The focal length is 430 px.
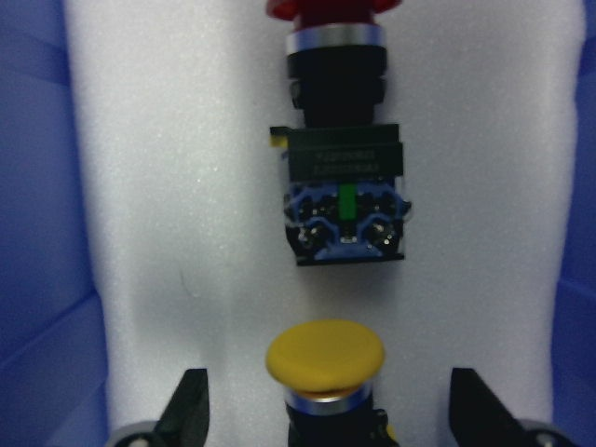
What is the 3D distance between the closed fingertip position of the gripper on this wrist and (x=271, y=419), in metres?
0.030

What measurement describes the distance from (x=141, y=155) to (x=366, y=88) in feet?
0.263

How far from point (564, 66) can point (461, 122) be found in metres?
0.039

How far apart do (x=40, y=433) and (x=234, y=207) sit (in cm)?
8.9

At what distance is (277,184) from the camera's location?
15.3 centimetres

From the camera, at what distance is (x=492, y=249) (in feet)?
0.519

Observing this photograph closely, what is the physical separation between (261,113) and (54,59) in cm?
6.6

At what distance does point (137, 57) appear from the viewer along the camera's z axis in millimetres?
144

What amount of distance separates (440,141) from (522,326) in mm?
77

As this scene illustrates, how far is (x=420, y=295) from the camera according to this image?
16.1 centimetres

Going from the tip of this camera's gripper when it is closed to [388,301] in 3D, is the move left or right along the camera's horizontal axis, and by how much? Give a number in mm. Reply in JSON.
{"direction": "right", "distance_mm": 20}

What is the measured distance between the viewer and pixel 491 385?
0.549 feet

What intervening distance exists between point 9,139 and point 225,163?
0.207 ft

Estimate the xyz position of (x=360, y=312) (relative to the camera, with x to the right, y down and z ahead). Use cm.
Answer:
(2.3, 3.3, 16.1)

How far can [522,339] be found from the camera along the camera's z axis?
164 millimetres

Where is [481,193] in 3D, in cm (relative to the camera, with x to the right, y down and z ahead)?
(6.5, -1.1, 15.5)

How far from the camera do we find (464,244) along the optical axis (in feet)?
0.517

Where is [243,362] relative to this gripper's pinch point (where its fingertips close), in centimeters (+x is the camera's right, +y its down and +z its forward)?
(-3.4, -0.6, 0.3)

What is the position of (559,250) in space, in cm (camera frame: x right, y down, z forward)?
(9.5, 0.9, 15.8)

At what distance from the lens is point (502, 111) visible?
0.492 feet

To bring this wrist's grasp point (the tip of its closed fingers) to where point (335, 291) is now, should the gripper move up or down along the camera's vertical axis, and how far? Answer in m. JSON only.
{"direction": "up", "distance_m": 0.033}

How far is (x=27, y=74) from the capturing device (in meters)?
0.122

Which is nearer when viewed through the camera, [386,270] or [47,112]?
[47,112]

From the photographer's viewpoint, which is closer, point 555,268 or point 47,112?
point 47,112
